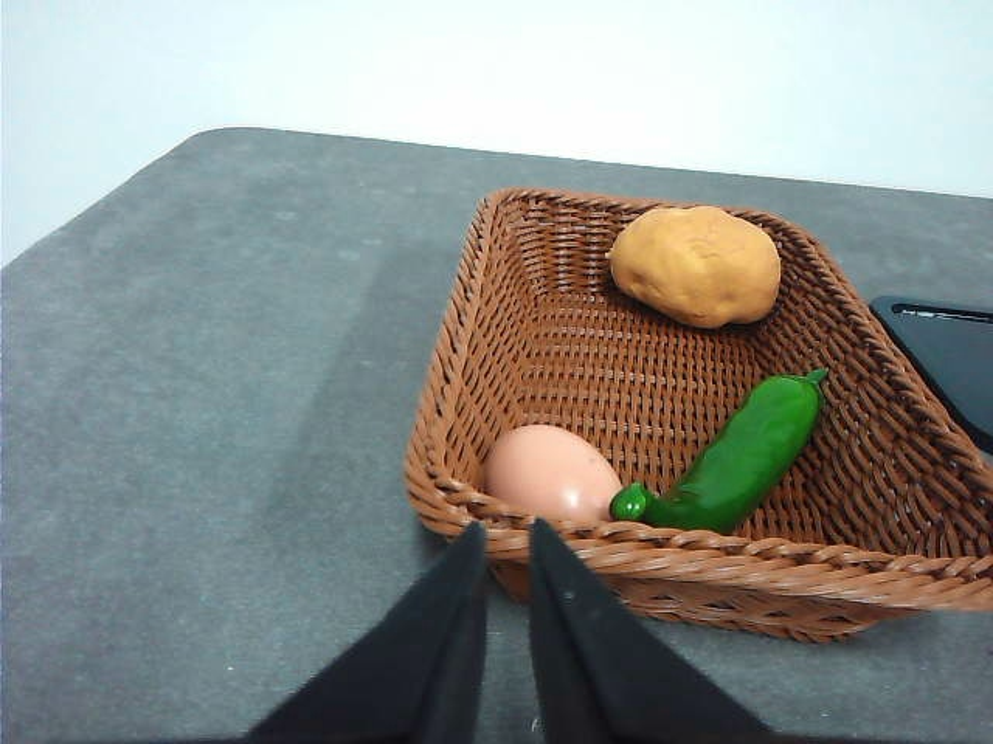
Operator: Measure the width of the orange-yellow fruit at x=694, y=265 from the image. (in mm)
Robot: Looks like 91 millimeters.
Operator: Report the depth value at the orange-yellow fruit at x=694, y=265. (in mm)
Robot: 374 millimeters from the camera.
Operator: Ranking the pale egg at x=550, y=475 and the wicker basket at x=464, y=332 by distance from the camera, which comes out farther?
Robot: The wicker basket sits farther back.
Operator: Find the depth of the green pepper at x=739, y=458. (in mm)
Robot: Estimated at 274 millimeters.
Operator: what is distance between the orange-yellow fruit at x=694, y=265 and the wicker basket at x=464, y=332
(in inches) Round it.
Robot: Around 6 inches, point to point.
